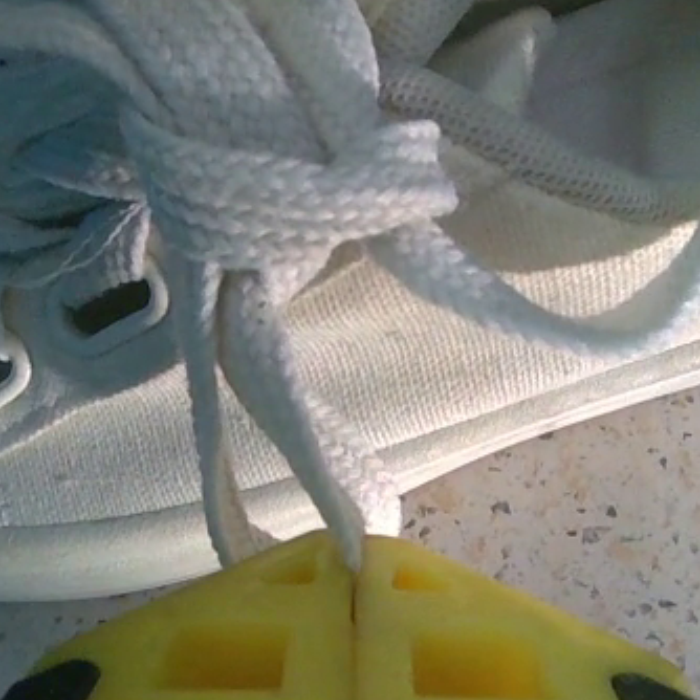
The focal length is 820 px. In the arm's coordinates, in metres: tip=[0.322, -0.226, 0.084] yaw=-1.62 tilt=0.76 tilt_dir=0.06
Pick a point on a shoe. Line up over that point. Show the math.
Shoe: pixel (313, 235)
Where the gripper would land: (393, 559)
Error right in the picture ≈ -0.002 m
Error up in the picture ≈ 0.033 m
Picture right, in the arm's axes = (cos(yaw), sin(yaw)) = (cos(-1.62), sin(-1.62)) = (-0.049, -0.999)
Picture up, in the arm's axes = (-sin(yaw), cos(yaw)) = (0.999, -0.049)
Move = error right × picture right + error up × picture up = -0.002 × (-0.049, -0.999) + 0.033 × (0.999, -0.049) = (0.033, 0.000) m
Goal = tip + move = (0.322, -0.226) + (0.033, 0.000) = (0.355, -0.226) m
Length of the move = √(0.033² + 0.000²) = 0.033 m
Lined up already (within 0.02 m)? 0.033 ≥ 0.02, so no
